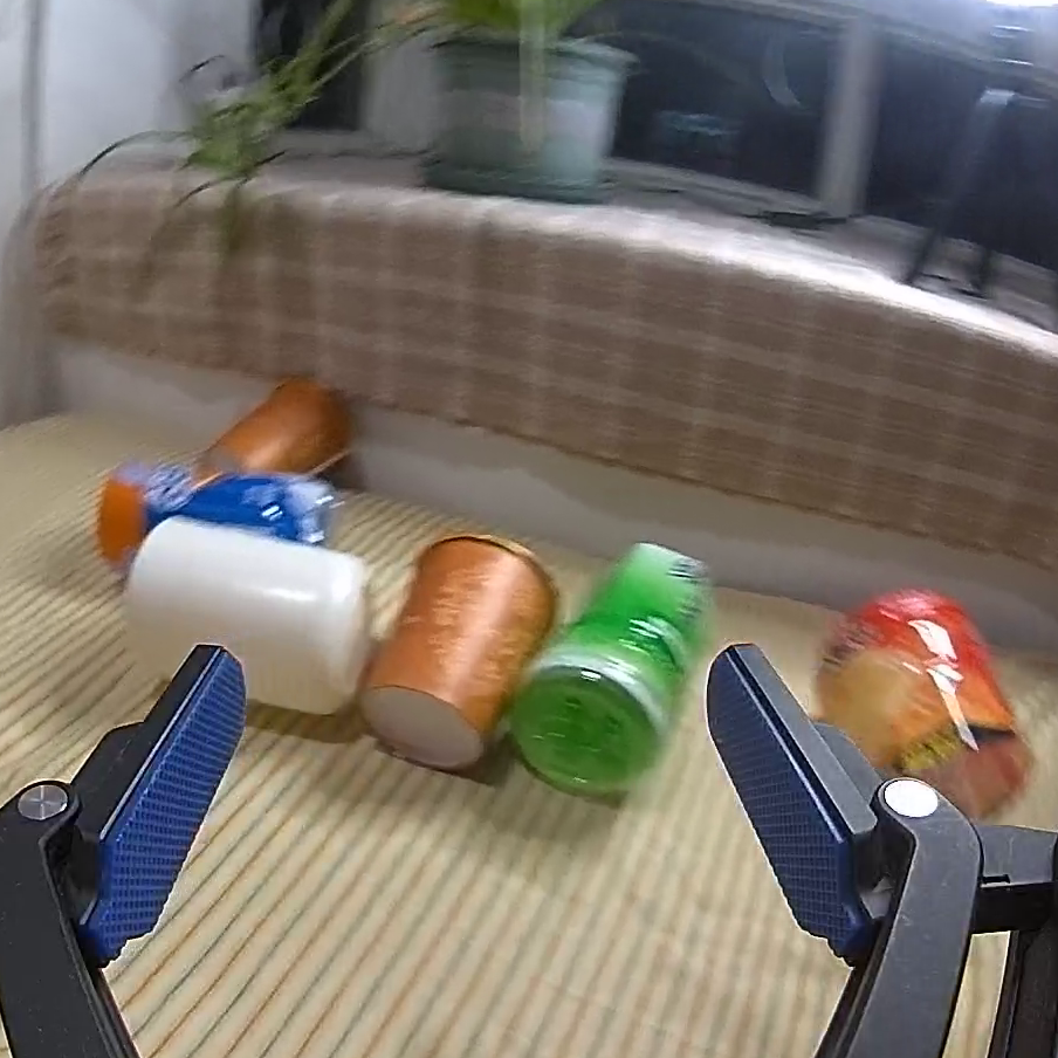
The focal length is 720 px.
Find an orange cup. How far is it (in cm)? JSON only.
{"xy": [462, 661], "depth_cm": 26.7}
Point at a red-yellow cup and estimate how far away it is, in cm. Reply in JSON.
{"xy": [919, 691], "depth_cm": 23.0}
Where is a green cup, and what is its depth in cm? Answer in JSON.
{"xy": [609, 691], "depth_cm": 24.9}
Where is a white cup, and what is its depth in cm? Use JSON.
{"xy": [258, 609], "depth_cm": 26.8}
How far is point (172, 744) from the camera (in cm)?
8.6
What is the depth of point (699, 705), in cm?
32.2
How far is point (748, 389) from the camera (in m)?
0.367
